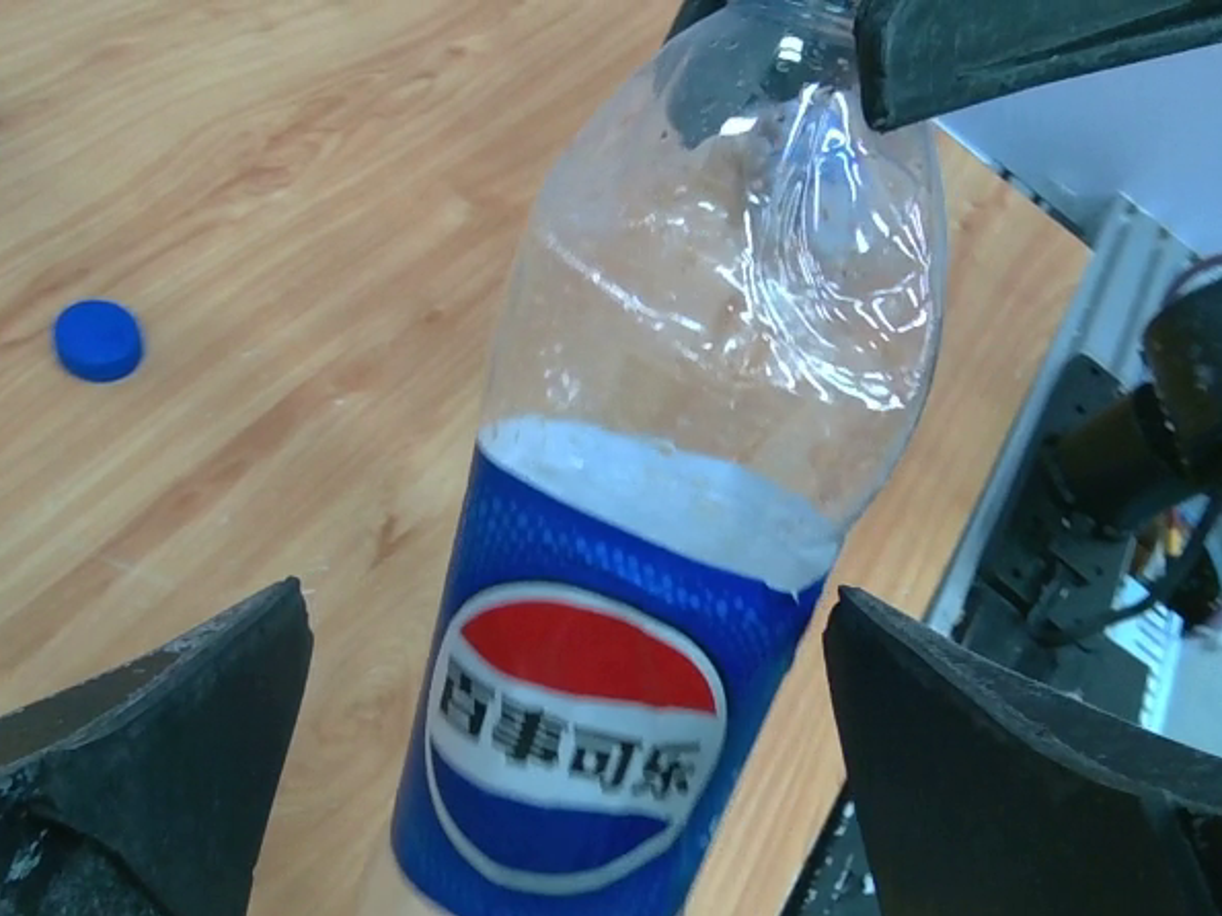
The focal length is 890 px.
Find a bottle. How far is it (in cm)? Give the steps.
Pixel: (715, 354)
Opposite edges: (473, 464), (836, 553)
Apparent span = √((836 − 473)² + (553 − 464)²) = 374 px
True span ≈ 5.4 cm
Distance from the camera = focal length × true span ÷ apparent span = 890 × 5.4 ÷ 374 = 12.9 cm
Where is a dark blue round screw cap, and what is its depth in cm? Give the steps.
Pixel: (97, 337)
Opposite edges: (98, 300), (98, 380)
Apparent span = 380 − 300 = 80 px
True span ≈ 3.1 cm
Distance from the camera = focal length × true span ÷ apparent span = 890 × 3.1 ÷ 80 = 34.5 cm
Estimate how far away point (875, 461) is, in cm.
12.8
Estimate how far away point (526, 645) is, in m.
0.12
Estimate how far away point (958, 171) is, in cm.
60.1
